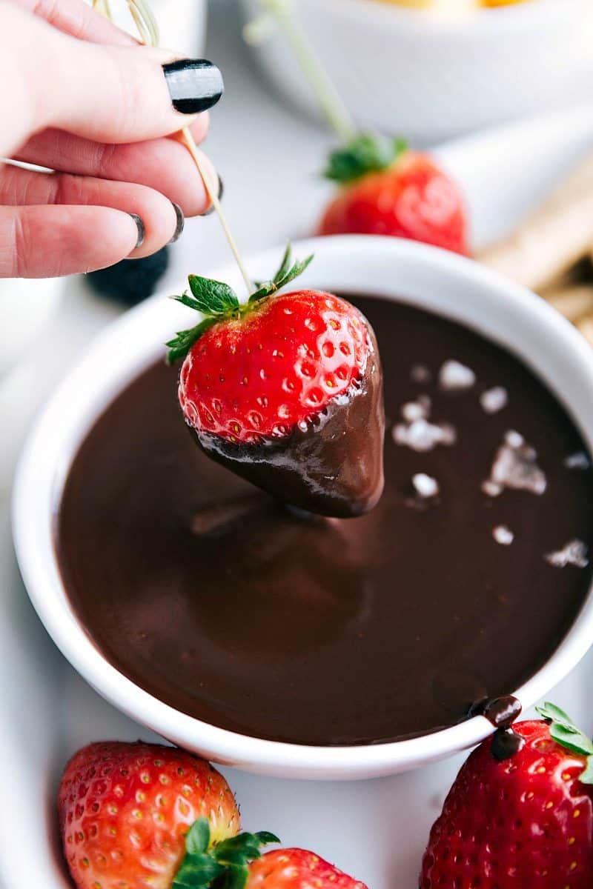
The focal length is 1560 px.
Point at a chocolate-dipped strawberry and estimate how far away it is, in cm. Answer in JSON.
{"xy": [285, 390], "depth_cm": 23.7}
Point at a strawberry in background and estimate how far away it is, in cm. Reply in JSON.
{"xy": [393, 195], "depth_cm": 33.9}
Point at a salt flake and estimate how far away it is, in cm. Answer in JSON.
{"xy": [515, 467], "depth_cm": 28.8}
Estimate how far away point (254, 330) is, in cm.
23.9
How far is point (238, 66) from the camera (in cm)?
41.6
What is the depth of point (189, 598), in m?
0.270
